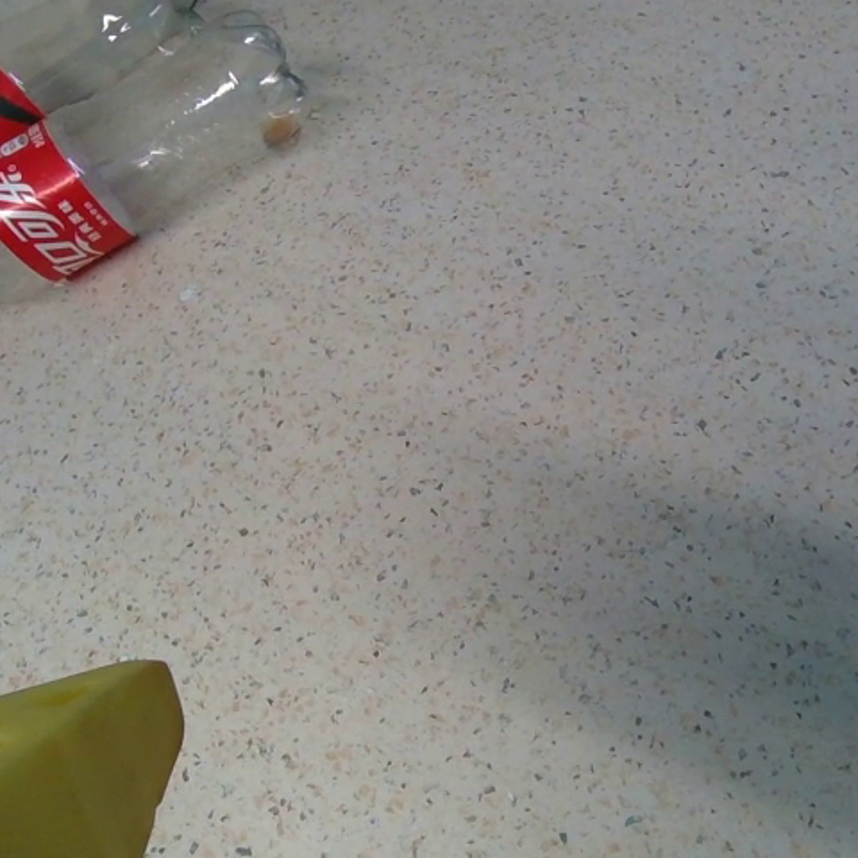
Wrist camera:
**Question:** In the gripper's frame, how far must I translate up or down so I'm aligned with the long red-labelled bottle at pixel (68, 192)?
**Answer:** up: 3.1 centimetres

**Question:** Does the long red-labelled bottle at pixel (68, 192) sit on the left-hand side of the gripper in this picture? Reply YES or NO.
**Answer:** YES

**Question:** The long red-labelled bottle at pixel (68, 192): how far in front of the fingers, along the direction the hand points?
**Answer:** approx. 27.1 centimetres

